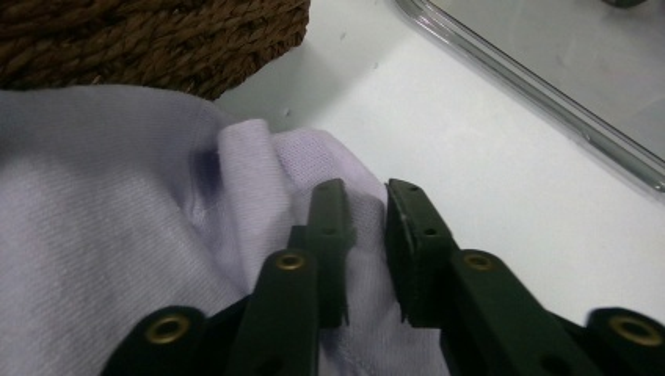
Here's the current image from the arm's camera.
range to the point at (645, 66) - 19.5 cm
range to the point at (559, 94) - 16.8 cm
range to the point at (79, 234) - 6.7 cm
